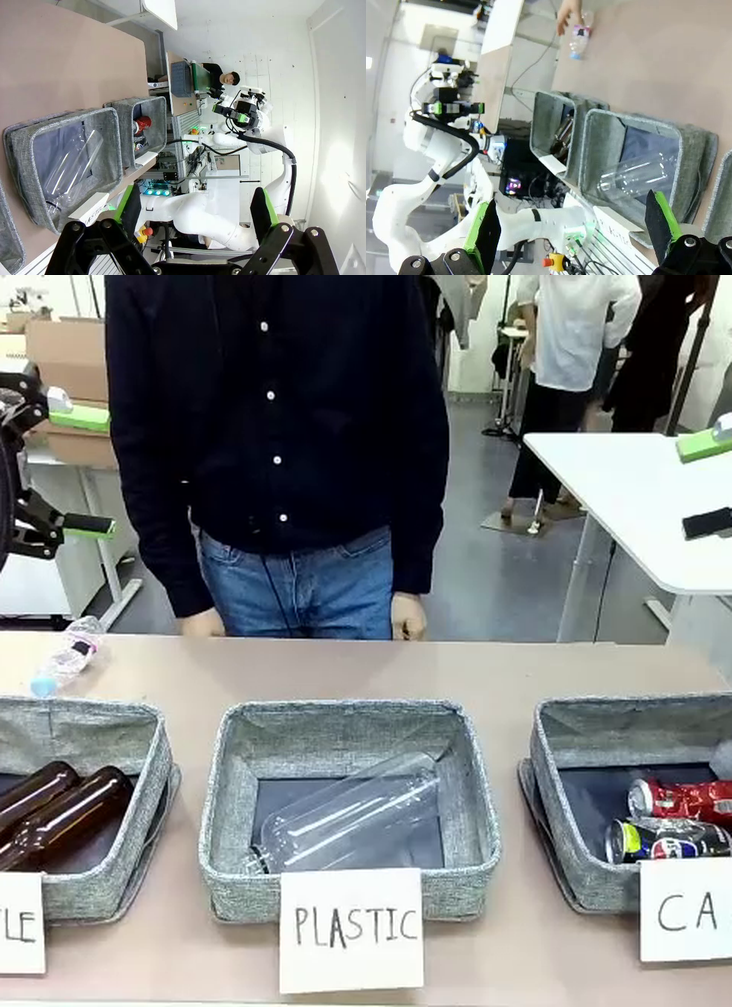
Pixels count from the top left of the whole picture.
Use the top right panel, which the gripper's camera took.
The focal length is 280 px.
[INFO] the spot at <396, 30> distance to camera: 13.6 feet
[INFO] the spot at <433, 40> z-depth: 14.8 feet
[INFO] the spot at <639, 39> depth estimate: 2.2 feet
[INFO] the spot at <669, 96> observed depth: 1.8 feet
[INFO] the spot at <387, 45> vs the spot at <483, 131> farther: The spot at <387, 45>
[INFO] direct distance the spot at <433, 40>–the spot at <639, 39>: 15.5 feet
